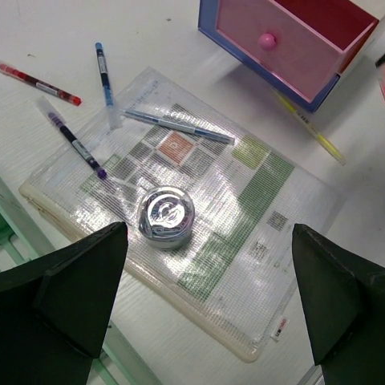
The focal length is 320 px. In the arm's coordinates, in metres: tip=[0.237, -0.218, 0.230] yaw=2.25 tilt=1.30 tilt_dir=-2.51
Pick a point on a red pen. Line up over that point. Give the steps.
Red pen: pixel (29, 78)
Spot straight below the gripper: (182, 288)
Offset right in the image ≈ -0.212 m
Offset up in the image ≈ 0.259 m
Image right, in the arm's axes = (cos(yaw), sin(yaw)) = (cos(2.25), sin(2.25)) = (-0.628, 0.778)
Image up, in the arm's axes = (-sin(yaw), cos(yaw)) = (-0.778, -0.628)
Move = offset right * image right + offset up * image up = -0.212 * (-0.628, 0.778) + 0.259 * (-0.778, -0.628) = (-0.068, -0.328) m
Target = tip + move = (0.237, -0.218) + (-0.068, -0.328) = (0.169, -0.546) m
Distance to move = sqrt((-0.068)^2 + (-0.328)^2) = 0.335 m
Lined up to begin with (within 0.02 m)? 0.335 >= 0.02, so no
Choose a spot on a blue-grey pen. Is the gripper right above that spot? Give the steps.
Blue-grey pen: pixel (179, 125)
Spot straight below the gripper: (182, 288)
Offset right in the image ≈ -0.015 m
Offset up in the image ≈ 0.201 m
Image right, in the arm's axes = (cos(yaw), sin(yaw)) = (cos(2.25), sin(2.25)) = (-0.628, 0.778)
Image up, in the arm's axes = (-sin(yaw), cos(yaw)) = (-0.778, -0.628)
Move = offset right * image right + offset up * image up = -0.015 * (-0.628, 0.778) + 0.201 * (-0.778, -0.628) = (-0.147, -0.138) m
Target = tip + move = (0.237, -0.218) + (-0.147, -0.138) = (0.090, -0.356) m
Distance to move = sqrt((-0.147)^2 + (-0.138)^2) = 0.202 m
Lined up (within 0.02 m)? 0.202 >= 0.02, so no
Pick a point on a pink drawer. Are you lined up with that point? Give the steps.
Pink drawer: pixel (285, 48)
Spot straight below the gripper: (182, 288)
Offset right in the image ≈ 0.091 m
Offset up in the image ≈ 0.232 m
Image right, in the arm's axes = (cos(yaw), sin(yaw)) = (cos(2.25), sin(2.25)) = (-0.628, 0.778)
Image up, in the arm's axes = (-sin(yaw), cos(yaw)) = (-0.778, -0.628)
Move = offset right * image right + offset up * image up = 0.091 * (-0.628, 0.778) + 0.232 * (-0.778, -0.628) = (-0.238, -0.075) m
Target = tip + move = (0.237, -0.218) + (-0.238, -0.075) = (-0.001, -0.293) m
Distance to move = sqrt((-0.238)^2 + (-0.075)^2) = 0.250 m
Lined up (within 0.02 m)? 0.250 >= 0.02, so no
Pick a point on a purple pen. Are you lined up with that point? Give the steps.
Purple pen: pixel (74, 139)
Spot straight below the gripper: (182, 288)
Offset right in the image ≈ -0.141 m
Offset up in the image ≈ 0.171 m
Image right, in the arm's axes = (cos(yaw), sin(yaw)) = (cos(2.25), sin(2.25)) = (-0.628, 0.778)
Image up, in the arm's axes = (-sin(yaw), cos(yaw)) = (-0.778, -0.628)
Move = offset right * image right + offset up * image up = -0.141 * (-0.628, 0.778) + 0.171 * (-0.778, -0.628) = (-0.044, -0.217) m
Target = tip + move = (0.237, -0.218) + (-0.044, -0.217) = (0.193, -0.435) m
Distance to move = sqrt((-0.044)^2 + (-0.217)^2) = 0.221 m
Lined up (within 0.02 m)? 0.221 >= 0.02, so no
